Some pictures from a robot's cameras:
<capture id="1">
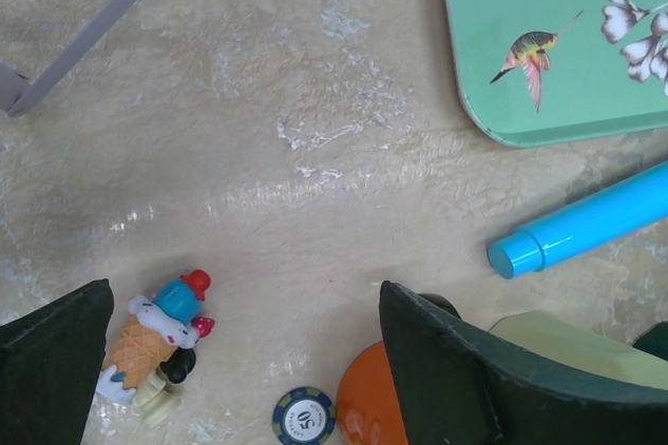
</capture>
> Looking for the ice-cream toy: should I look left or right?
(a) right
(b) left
b
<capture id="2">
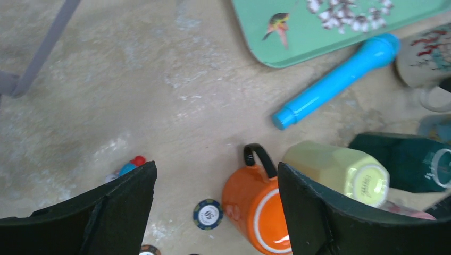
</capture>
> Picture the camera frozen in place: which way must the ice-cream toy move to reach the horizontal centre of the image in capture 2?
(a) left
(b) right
a
